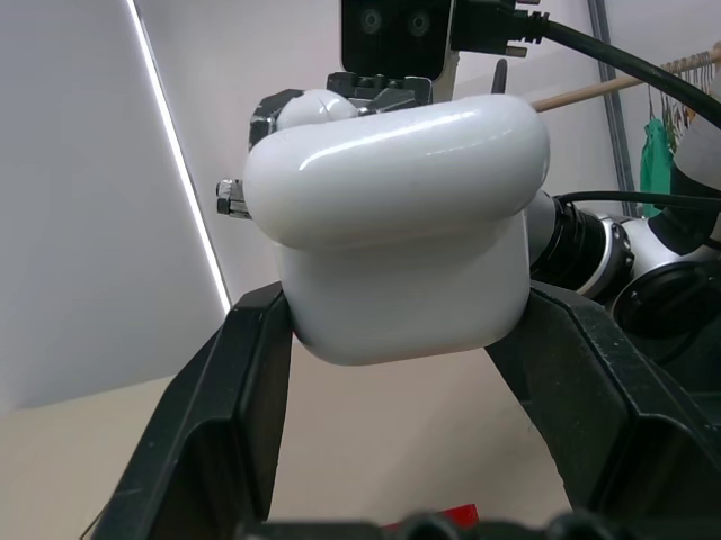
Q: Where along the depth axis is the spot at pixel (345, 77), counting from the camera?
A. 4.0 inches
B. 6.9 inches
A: B. 6.9 inches
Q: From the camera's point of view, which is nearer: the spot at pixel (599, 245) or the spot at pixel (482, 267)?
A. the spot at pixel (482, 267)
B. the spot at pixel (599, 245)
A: A. the spot at pixel (482, 267)
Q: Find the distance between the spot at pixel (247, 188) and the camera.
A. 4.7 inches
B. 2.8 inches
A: B. 2.8 inches
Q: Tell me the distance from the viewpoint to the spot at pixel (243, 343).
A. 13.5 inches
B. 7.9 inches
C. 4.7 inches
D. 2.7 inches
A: D. 2.7 inches
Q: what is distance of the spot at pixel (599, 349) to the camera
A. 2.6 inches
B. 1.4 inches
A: A. 2.6 inches
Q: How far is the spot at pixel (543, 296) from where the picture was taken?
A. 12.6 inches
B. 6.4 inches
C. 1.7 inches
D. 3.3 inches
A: D. 3.3 inches
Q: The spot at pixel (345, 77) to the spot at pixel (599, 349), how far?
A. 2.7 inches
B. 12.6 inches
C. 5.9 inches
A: C. 5.9 inches
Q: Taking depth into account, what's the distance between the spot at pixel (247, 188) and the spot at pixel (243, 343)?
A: 1.0 inches
